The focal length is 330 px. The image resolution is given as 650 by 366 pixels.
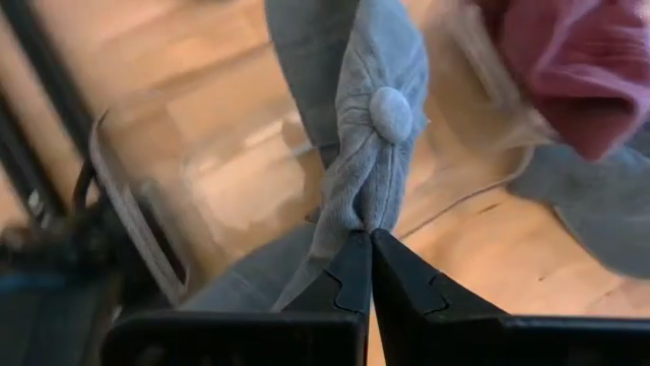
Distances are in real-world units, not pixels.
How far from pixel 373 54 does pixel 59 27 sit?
315mm

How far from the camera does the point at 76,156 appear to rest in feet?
0.888

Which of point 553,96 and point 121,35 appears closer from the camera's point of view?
point 553,96

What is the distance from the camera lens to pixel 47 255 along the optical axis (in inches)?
5.94

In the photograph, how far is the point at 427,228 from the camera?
0.327m

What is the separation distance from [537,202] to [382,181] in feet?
1.027

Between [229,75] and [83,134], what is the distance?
13.1 centimetres

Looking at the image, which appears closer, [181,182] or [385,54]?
[385,54]

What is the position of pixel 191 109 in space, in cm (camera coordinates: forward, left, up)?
(30.0, 12.5, 7.0)

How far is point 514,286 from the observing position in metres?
0.337

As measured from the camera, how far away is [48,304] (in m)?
0.134

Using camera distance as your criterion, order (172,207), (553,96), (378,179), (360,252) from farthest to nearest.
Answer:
(172,207) > (553,96) > (378,179) > (360,252)

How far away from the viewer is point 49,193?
259 mm

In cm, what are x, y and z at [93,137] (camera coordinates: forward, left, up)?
(27.4, 19.7, 4.1)

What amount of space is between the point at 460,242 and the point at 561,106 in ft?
0.525

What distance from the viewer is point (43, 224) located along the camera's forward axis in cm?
25.5

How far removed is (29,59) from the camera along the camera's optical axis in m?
0.266
